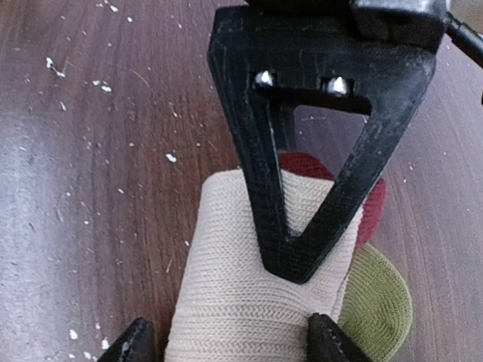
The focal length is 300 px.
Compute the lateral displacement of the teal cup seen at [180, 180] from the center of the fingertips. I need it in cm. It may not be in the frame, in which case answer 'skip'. skip
